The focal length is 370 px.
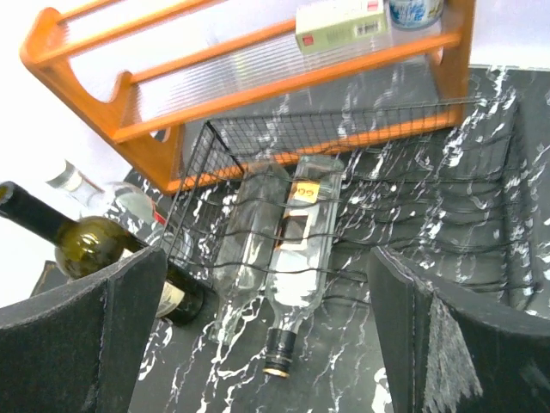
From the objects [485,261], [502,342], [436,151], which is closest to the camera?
[502,342]

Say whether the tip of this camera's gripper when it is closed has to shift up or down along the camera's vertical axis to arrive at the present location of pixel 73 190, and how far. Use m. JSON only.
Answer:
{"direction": "up", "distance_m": 0.037}

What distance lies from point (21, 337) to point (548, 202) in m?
0.534

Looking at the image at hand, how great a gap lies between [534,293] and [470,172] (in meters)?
0.174

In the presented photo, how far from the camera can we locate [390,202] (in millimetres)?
515

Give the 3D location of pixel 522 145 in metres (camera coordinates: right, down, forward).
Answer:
(0.333, -0.082, 0.488)

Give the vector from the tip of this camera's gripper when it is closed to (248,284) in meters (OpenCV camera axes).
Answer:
(-0.031, 0.083, 0.339)

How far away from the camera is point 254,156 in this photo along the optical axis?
0.649m

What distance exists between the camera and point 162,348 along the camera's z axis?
52.1 centimetres

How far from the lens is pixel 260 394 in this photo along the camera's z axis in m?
0.444

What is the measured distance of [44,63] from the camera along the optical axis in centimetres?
42.4

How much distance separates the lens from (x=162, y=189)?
0.643 m

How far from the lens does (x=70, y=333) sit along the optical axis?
0.083 metres

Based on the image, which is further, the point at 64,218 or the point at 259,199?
the point at 259,199

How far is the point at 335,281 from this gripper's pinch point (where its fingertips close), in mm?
353

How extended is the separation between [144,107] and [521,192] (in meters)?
0.548

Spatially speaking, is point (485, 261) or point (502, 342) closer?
point (502, 342)

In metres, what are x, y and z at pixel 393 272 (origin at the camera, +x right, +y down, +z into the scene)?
(0.038, 0.021, 0.117)

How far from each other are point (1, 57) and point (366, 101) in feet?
1.857

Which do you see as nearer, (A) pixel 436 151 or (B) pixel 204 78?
(A) pixel 436 151

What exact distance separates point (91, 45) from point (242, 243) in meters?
0.283

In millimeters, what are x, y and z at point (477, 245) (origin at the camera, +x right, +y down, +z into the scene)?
(247, 48, 445)

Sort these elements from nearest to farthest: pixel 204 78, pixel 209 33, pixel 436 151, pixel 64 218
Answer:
pixel 64 218
pixel 436 151
pixel 204 78
pixel 209 33

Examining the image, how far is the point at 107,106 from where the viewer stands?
53.8cm

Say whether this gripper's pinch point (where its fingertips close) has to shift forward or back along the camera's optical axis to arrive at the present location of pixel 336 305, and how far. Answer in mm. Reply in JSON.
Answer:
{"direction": "forward", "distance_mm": 319}

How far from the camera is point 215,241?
0.585 meters

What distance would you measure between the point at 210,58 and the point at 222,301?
363 mm
